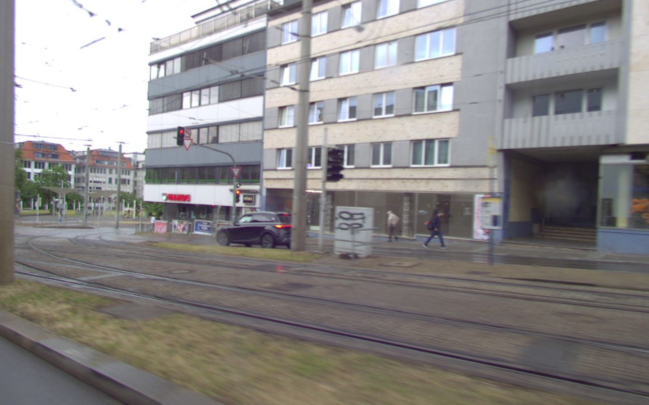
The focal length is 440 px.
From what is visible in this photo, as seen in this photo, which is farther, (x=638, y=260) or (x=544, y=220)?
(x=544, y=220)

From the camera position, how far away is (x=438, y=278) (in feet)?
31.5

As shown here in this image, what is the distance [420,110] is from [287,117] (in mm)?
9232

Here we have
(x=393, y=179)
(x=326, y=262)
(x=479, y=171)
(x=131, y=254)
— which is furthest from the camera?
(x=393, y=179)

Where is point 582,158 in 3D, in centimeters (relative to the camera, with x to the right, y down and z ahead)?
(1346, -224, 2415)

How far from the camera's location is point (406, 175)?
23.8 m

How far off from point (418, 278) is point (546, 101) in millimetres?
18339

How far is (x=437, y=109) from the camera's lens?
23.0 metres

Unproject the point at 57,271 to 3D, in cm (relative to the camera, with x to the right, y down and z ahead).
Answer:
(-672, 169, 1046)

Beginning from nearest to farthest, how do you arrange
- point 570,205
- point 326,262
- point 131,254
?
point 326,262 → point 131,254 → point 570,205

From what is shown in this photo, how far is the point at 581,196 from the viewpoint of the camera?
25949 mm

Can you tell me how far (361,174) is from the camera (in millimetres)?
25392

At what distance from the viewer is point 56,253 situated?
16.0 meters

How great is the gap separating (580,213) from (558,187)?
6.00 feet

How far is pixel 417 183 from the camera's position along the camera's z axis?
2349cm

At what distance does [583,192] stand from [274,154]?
21011 mm

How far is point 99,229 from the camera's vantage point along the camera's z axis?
54.4 metres

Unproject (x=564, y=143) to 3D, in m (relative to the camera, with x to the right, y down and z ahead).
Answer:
(9.89, -2.39, 19.04)

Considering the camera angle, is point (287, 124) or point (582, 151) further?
point (287, 124)

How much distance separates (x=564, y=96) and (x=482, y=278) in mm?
13035

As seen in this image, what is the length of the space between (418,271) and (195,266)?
5.90 metres

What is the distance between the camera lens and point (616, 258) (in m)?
16.3

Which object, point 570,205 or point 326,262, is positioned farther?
point 570,205
